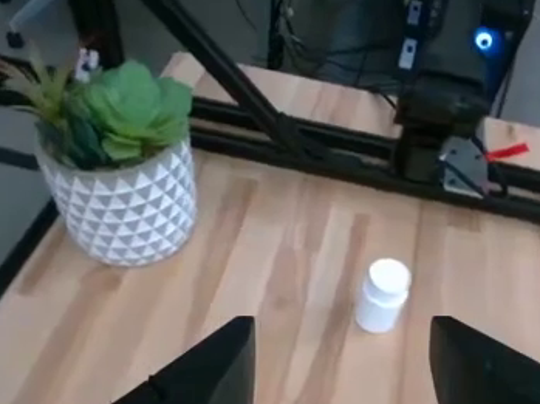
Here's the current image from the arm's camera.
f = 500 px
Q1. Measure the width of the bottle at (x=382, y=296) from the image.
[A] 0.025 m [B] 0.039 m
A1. [B] 0.039 m

